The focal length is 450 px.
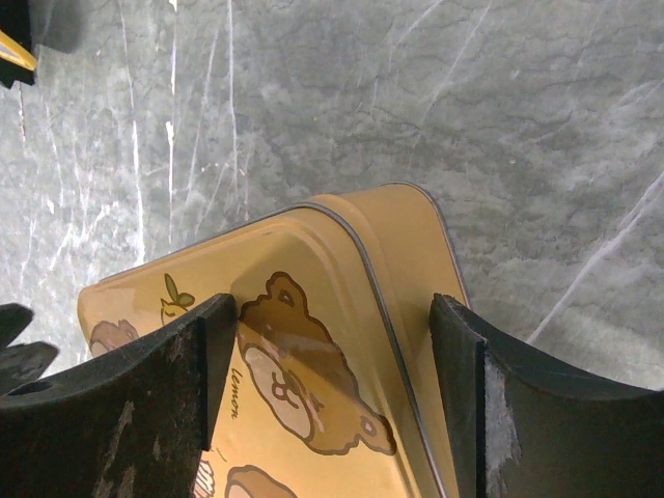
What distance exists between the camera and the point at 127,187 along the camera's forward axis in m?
0.316

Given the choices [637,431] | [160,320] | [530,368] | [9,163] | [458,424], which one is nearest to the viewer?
[637,431]

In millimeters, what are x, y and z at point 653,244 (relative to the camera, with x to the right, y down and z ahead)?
(97, -1, 130)

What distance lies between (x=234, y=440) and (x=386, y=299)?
0.318 ft

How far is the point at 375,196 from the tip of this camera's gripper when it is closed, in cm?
3.8

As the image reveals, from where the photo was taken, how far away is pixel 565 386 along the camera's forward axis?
0.069m

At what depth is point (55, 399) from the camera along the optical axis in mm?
68

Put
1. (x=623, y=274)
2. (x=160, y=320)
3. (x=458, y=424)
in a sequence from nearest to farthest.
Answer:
(x=458, y=424), (x=623, y=274), (x=160, y=320)

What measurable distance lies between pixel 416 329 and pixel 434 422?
28 mm

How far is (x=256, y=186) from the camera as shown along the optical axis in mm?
234

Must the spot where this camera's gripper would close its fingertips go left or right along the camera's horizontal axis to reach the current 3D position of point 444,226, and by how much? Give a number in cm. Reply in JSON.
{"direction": "right", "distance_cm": 4.2}

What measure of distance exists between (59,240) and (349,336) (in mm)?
384

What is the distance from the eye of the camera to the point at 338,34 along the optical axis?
0.184 metres

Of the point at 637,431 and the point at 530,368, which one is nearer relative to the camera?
the point at 637,431

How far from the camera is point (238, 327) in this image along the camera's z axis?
0.153 metres

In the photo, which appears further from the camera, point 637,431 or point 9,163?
point 9,163

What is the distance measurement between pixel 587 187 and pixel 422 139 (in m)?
0.060

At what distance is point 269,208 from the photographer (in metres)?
0.231

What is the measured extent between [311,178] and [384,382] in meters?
0.114

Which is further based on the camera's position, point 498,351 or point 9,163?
point 9,163

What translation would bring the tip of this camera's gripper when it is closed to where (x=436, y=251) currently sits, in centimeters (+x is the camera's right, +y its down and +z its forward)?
(3.6, -1.7, 1.0)

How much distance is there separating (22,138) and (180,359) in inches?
16.39

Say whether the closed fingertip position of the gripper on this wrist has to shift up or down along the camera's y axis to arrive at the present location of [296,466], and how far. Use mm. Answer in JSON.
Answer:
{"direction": "down", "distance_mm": 58}

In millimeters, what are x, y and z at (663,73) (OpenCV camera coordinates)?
(92, -49, 120)

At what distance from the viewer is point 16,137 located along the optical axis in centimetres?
42.5

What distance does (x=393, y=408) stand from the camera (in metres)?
0.122

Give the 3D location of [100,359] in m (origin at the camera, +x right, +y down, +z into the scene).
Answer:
(-0.048, 0.023, 0.095)
